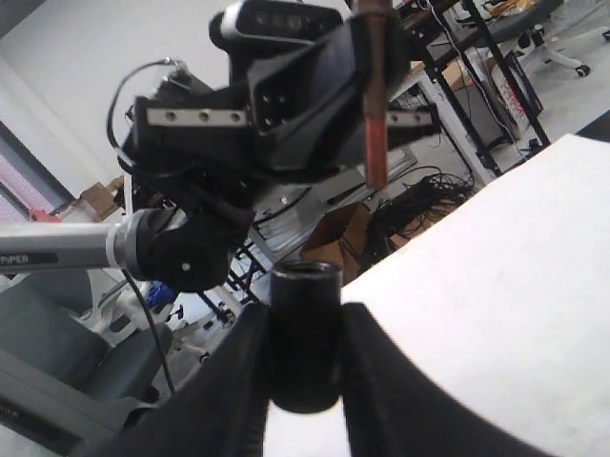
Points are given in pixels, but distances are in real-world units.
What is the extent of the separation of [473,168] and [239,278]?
156.2cm

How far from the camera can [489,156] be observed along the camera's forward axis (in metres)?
2.07

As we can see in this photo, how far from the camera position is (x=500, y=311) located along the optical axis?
51.0 centimetres

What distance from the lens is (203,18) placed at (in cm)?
417.3

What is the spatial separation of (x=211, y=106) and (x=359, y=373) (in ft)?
0.55

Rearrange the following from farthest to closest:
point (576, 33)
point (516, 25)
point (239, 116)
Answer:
point (576, 33), point (516, 25), point (239, 116)

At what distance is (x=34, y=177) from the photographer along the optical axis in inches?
164.66

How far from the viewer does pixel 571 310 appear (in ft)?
1.50

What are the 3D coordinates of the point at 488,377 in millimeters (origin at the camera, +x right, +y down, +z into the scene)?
(175, 164, 453)

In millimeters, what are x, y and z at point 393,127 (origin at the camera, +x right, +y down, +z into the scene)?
(48, -44, 255)

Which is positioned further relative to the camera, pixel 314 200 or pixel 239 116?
pixel 314 200

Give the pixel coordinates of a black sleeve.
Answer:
(306, 347)

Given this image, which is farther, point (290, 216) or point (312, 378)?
point (290, 216)

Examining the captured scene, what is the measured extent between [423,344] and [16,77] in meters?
4.88

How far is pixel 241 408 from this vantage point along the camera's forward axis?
72 mm

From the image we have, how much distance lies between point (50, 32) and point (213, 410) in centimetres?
502.6

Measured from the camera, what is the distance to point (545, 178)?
2.168 ft

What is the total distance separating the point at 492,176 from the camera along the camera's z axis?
205.3 cm
